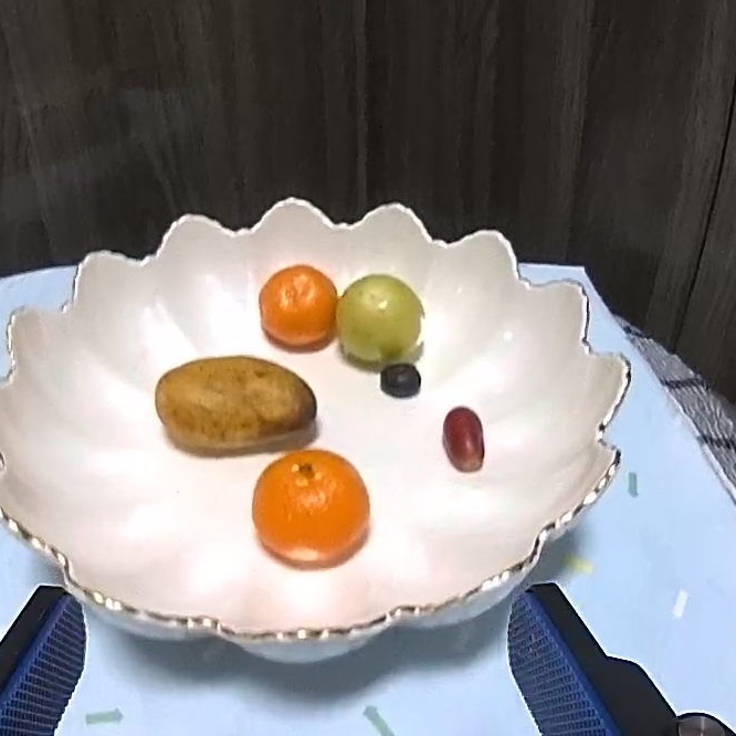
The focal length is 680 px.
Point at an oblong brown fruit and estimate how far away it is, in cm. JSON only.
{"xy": [214, 403], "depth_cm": 31.0}
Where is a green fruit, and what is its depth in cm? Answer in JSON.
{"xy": [380, 314], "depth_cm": 34.9}
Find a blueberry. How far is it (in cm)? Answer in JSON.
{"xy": [398, 379], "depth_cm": 35.1}
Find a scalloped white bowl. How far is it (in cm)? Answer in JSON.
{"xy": [147, 528], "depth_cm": 29.5}
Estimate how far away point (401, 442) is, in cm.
33.1
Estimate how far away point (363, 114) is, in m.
0.66
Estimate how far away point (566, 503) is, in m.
0.23
